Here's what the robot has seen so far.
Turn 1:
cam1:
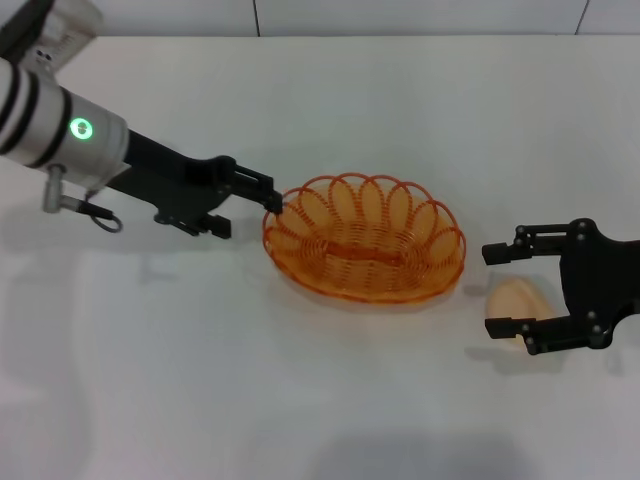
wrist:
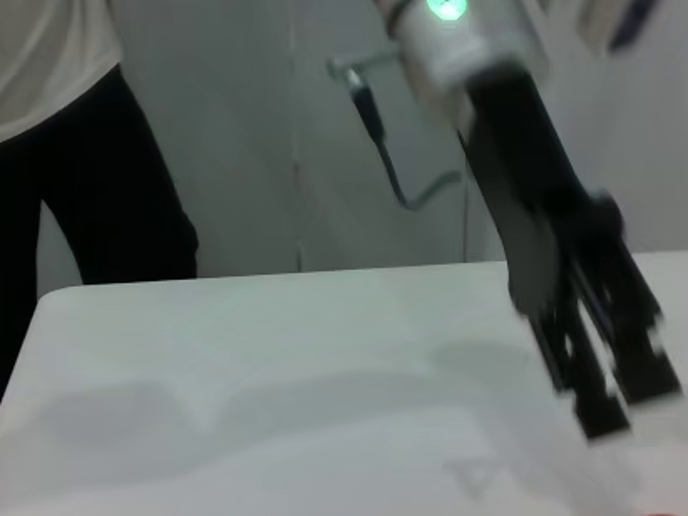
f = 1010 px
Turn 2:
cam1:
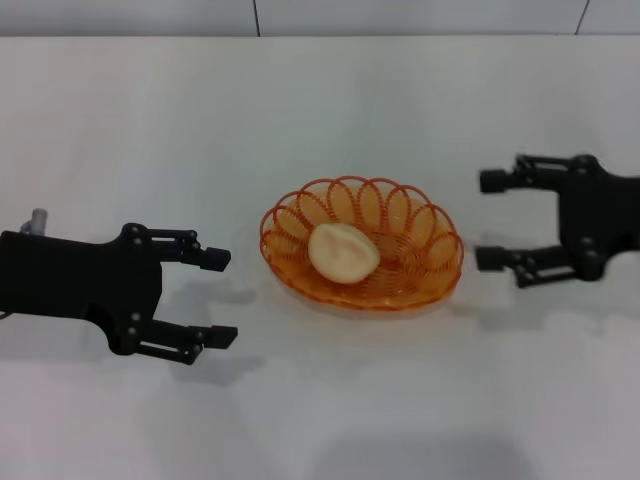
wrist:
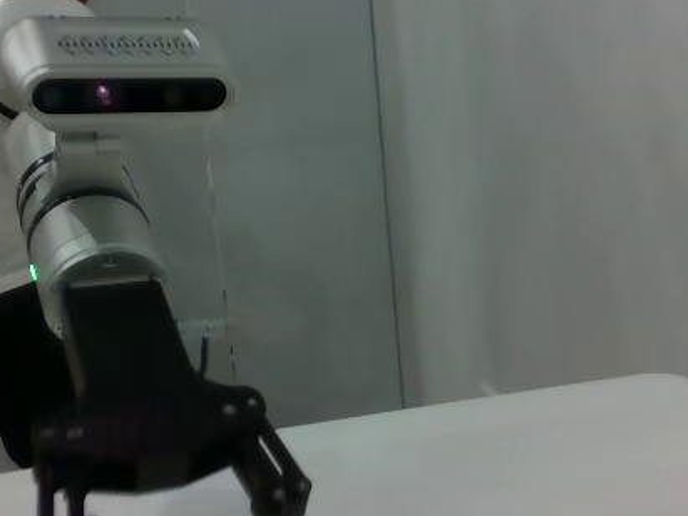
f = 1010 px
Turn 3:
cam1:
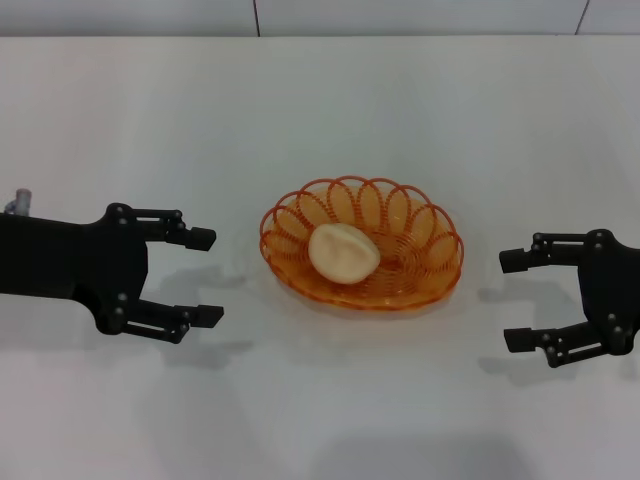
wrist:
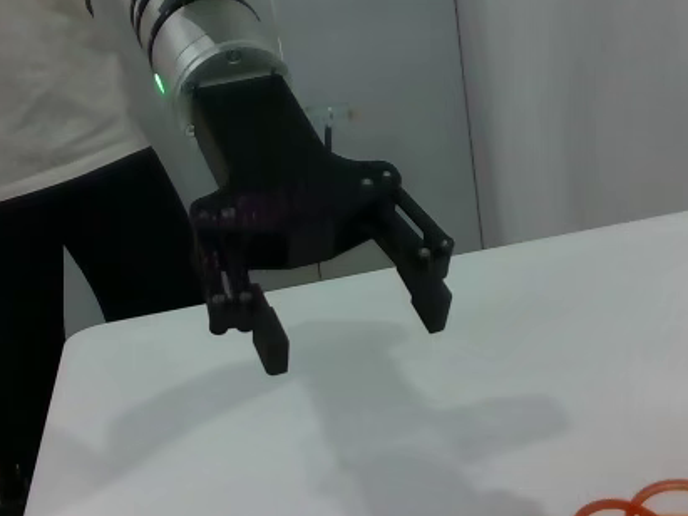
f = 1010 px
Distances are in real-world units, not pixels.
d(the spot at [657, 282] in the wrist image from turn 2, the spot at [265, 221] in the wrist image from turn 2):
1.1 meters
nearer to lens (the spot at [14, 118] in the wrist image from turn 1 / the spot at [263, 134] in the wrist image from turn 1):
the spot at [14, 118] in the wrist image from turn 1
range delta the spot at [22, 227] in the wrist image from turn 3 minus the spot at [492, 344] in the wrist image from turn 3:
0.6 meters
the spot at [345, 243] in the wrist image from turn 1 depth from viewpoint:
2.1 meters
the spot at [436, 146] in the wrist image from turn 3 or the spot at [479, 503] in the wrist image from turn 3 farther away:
the spot at [436, 146] in the wrist image from turn 3
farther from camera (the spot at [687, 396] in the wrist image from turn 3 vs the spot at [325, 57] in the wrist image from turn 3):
the spot at [325, 57] in the wrist image from turn 3
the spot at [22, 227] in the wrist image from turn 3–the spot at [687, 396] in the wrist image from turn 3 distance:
0.9 meters
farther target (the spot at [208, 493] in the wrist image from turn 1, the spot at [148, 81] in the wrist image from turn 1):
the spot at [148, 81] in the wrist image from turn 1
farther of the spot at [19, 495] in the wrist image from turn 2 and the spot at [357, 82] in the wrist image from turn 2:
the spot at [357, 82] in the wrist image from turn 2
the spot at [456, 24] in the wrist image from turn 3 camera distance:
2.0 meters
